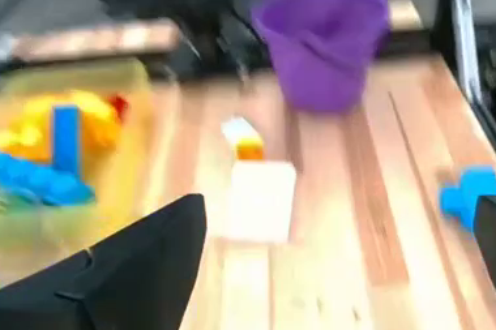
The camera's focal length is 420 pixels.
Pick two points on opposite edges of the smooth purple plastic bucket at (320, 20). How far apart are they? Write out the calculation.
Physical size ≈ 13.5 cm
Opposite edges: (271, 57), (384, 34)
Apparent size = √((384 - 271)² + (57 - 34)²) = 115 px
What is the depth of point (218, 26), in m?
0.615
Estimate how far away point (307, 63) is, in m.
0.485
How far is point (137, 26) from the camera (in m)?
0.785
